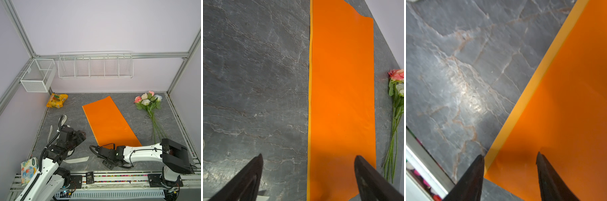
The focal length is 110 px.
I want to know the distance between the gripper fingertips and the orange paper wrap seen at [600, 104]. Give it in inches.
Straight-line range from the fingertips to the orange paper wrap seen at [600, 104]: 3.5 inches.
